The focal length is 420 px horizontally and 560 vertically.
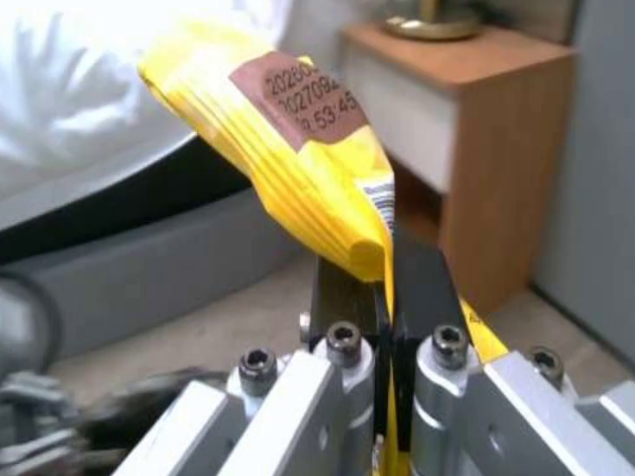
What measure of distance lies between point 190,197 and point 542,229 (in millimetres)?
820

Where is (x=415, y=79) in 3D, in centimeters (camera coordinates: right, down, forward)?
(18.2, -22.1, 77.4)

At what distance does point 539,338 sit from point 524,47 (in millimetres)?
482

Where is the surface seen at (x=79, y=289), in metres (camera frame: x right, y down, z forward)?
(-0.483, 0.079, 0.864)

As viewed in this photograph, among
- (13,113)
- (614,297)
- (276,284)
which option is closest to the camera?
(13,113)

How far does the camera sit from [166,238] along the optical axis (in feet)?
3.035

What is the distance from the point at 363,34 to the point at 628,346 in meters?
0.770

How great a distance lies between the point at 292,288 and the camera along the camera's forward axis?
112.1 centimetres

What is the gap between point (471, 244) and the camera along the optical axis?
0.860 meters

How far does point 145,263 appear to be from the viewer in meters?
0.919

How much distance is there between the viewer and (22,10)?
0.707 metres

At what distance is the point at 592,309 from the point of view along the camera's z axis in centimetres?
91.8

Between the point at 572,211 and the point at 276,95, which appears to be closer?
the point at 276,95

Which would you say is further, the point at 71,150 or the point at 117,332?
the point at 117,332

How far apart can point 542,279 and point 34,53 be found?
1120mm

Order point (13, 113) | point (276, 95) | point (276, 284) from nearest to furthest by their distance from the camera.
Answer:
point (276, 95)
point (13, 113)
point (276, 284)

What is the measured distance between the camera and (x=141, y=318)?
3.165 feet

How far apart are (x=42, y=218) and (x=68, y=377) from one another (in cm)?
26.6

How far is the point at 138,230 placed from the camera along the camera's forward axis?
91.1 centimetres

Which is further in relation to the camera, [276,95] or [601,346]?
[601,346]

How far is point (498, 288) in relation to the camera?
0.974 metres

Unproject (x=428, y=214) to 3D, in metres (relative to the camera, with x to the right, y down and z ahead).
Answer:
(0.310, -0.048, 1.164)

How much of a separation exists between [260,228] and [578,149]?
0.730 metres
